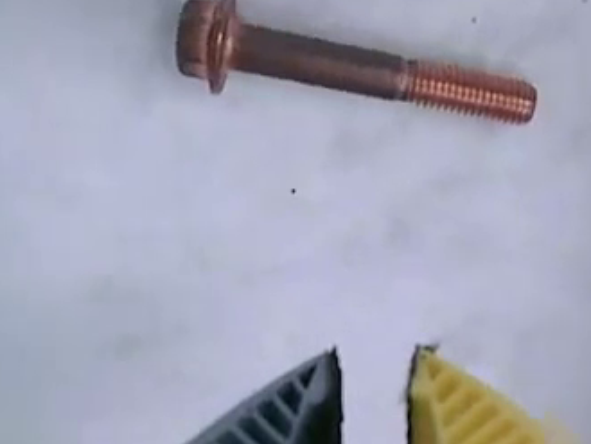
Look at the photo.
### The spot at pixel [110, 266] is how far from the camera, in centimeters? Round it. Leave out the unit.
25

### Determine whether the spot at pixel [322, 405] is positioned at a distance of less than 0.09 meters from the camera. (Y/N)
N

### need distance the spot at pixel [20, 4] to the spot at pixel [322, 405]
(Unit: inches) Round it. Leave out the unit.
6

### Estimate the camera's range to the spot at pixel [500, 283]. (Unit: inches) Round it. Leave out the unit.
9

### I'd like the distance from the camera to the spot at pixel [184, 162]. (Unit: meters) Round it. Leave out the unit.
0.23

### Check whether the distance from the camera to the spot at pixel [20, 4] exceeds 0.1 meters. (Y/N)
Y

